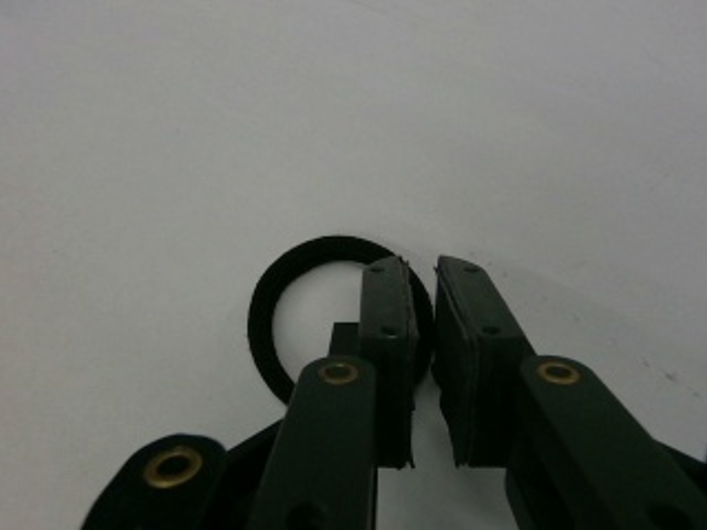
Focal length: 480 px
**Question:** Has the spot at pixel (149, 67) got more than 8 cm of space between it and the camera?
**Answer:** Yes

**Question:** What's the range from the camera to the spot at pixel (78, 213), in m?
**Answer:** Around 0.151 m

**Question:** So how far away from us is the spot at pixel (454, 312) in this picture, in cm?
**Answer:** Around 8.1 cm

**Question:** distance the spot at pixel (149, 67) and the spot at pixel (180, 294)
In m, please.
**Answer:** Around 0.095 m

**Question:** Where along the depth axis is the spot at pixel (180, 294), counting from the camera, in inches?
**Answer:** Around 5.2 in

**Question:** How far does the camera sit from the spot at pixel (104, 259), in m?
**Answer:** Around 0.141 m

